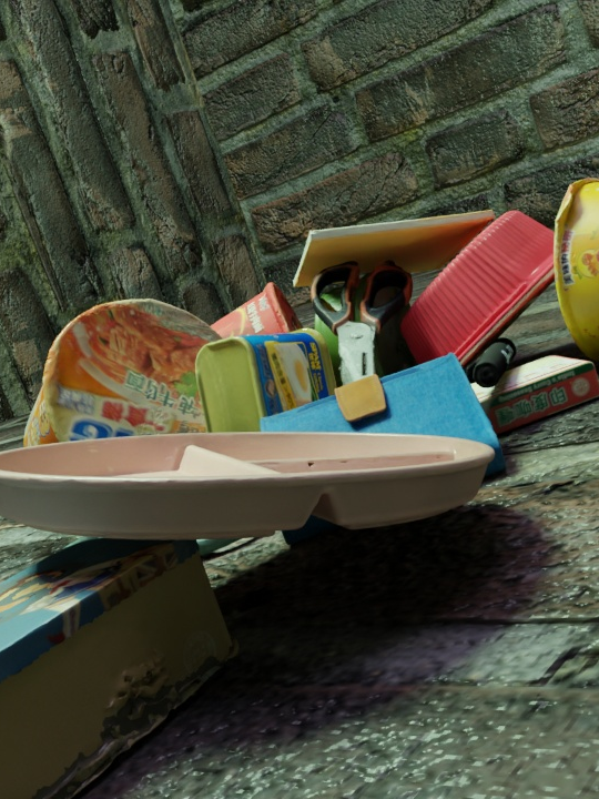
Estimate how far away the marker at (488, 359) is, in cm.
69.6
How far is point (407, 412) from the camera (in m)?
0.578
